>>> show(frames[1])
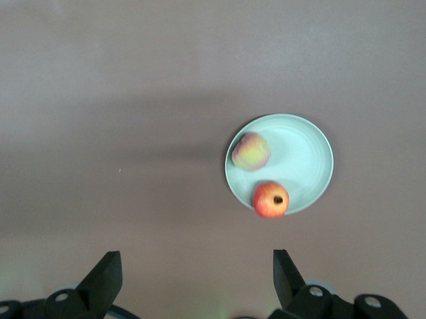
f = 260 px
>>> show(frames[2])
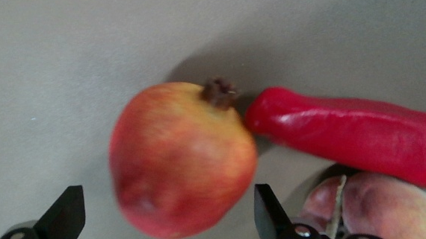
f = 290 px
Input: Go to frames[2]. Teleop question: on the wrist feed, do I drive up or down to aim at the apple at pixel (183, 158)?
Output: up
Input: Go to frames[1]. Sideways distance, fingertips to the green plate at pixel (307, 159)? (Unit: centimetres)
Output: 21.1 cm to the right
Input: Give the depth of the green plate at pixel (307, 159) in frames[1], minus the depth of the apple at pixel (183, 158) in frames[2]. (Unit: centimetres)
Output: 41.6 cm
